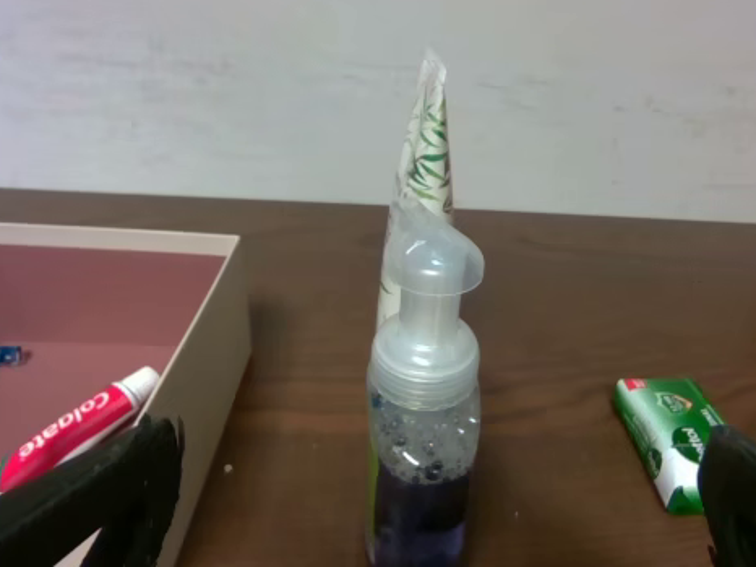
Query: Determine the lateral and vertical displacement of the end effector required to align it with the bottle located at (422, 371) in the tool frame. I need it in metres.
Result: In gripper coordinates, pointing the fingers straight at the bottle located at (422, 371) calls for a shift of 0.01 metres to the left and 0.04 metres down.
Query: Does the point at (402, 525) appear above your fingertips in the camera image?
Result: No.
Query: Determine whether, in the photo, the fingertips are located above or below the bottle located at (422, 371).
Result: The fingertips appear below the bottle located at (422, 371) in the photo.
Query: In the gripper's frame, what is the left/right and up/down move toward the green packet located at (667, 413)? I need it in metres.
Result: Move the gripper 0.14 metres to the right and 0.14 metres down.
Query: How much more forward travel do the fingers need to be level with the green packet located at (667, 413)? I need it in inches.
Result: 7 inches.
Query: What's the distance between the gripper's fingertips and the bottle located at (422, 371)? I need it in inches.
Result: About 4 inches.
